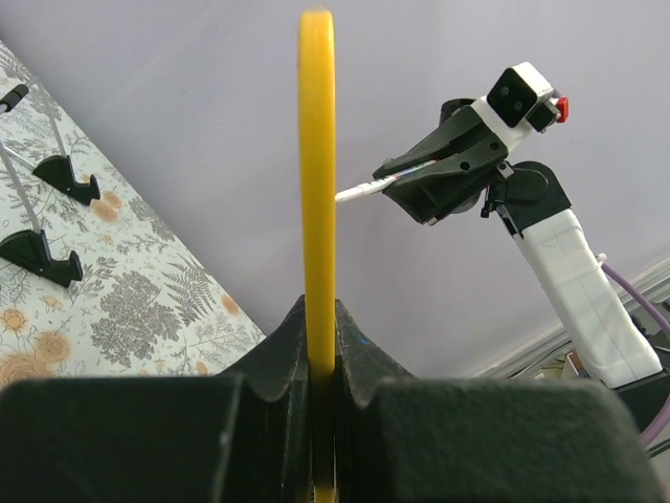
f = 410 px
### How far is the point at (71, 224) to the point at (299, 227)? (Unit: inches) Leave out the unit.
13.6

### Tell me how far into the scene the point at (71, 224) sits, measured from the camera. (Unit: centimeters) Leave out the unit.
48.1

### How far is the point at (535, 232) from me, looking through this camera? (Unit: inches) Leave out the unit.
16.7

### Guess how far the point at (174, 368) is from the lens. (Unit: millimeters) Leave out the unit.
477

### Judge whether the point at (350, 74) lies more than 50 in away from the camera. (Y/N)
N

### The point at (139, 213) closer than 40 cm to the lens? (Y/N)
N

